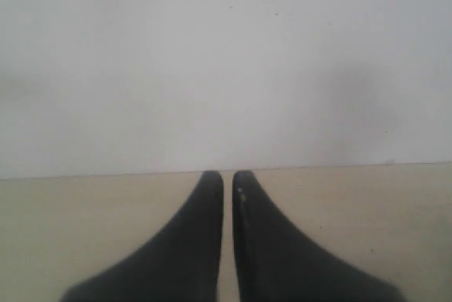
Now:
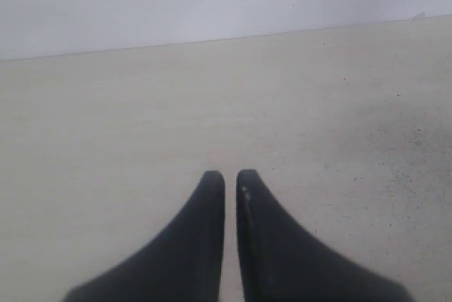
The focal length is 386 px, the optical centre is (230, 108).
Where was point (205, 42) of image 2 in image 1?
[189, 175]
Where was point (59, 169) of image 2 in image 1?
out of view
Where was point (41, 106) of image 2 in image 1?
[19, 241]
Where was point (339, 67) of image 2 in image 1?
[316, 213]
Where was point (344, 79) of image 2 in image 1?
[321, 227]
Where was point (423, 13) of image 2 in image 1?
[391, 161]
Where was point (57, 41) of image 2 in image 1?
[46, 168]
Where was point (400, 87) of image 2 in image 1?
[373, 241]
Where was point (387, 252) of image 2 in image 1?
out of view
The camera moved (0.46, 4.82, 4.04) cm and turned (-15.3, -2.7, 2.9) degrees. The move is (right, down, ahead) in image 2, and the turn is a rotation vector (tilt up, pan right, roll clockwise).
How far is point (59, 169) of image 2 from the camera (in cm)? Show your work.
Match in image 1: out of view, so can't triangulate
Depth by eye ≈ 42.1 cm
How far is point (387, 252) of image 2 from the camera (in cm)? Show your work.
Match in image 1: out of view, so can't triangulate
Depth by eye ≈ 30.2 cm
